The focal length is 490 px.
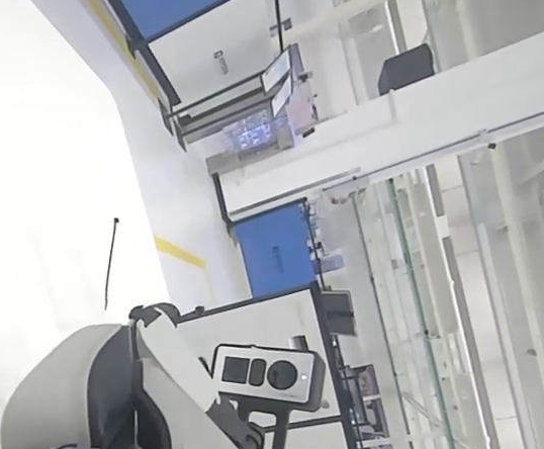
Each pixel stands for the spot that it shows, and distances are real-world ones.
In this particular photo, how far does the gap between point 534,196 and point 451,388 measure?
5.540 ft

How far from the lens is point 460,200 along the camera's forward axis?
15.716 ft

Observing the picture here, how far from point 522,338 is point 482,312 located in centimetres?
35.3

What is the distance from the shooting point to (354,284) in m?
4.72

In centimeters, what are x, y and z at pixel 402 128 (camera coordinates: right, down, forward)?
(86.3, -61.5, 401.2)

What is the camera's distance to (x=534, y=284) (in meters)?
4.32

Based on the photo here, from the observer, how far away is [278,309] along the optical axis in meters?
1.13

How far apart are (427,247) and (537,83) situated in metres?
1.59

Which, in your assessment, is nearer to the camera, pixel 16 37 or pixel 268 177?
pixel 16 37

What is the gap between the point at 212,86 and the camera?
387.6 cm

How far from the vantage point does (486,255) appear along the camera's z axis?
4551mm

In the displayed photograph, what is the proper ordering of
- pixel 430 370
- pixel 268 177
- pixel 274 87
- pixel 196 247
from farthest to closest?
pixel 430 370
pixel 268 177
pixel 274 87
pixel 196 247

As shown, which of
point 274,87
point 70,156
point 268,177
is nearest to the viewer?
point 70,156

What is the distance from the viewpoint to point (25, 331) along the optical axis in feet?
0.95

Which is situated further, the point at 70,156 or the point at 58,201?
the point at 70,156

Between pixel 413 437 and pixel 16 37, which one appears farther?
pixel 413 437

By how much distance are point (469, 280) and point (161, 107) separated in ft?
9.96

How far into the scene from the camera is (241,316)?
3.720 ft

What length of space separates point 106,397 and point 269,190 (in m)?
4.11

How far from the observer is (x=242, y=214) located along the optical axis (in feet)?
14.39

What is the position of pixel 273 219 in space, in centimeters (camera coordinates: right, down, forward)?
(0.1, -2.7, 439.3)

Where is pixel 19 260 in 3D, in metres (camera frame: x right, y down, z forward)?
(-0.186, 0.020, 0.317)

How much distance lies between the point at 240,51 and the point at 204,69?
259mm
